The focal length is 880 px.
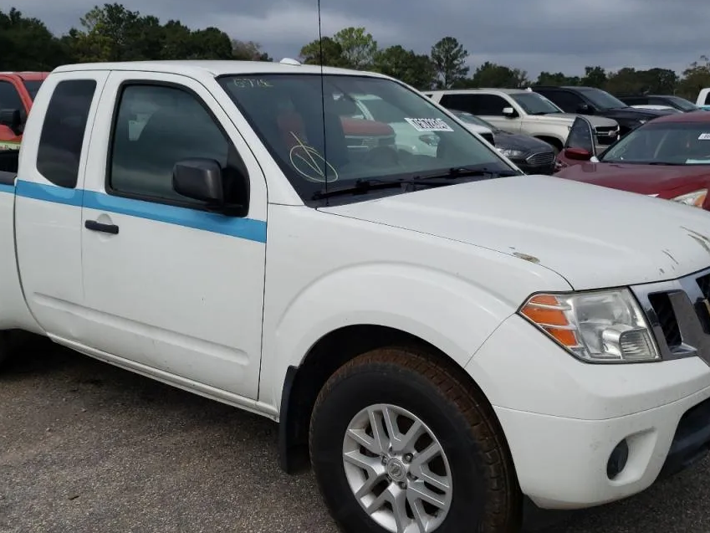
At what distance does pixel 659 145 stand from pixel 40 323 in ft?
20.8

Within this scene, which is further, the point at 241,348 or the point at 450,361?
the point at 241,348

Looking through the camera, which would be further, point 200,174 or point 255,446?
point 255,446

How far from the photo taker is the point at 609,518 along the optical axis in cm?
355

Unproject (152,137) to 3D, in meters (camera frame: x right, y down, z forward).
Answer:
(-0.92, -0.59, 4.01)

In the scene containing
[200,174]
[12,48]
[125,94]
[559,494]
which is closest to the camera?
[559,494]

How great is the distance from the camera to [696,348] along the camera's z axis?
2969 mm

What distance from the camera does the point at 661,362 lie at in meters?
2.82

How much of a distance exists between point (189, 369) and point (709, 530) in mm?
2205

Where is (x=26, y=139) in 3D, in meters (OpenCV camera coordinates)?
(-1.70, -0.66, 4.52)

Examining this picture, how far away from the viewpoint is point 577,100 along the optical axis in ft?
67.2

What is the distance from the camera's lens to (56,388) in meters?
5.14

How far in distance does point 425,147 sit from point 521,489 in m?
1.82

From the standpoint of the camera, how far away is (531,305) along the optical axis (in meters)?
2.76

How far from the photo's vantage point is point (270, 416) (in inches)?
142

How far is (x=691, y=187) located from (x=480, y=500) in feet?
18.5

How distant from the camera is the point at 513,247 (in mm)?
2936

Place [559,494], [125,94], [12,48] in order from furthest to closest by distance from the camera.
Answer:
[12,48]
[125,94]
[559,494]

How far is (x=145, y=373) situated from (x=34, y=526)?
89 cm

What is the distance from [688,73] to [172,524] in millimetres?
70512

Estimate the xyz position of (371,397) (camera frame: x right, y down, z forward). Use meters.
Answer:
(0.06, 0.46, 3.06)

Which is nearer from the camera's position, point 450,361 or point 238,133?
point 450,361

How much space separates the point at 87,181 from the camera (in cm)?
415
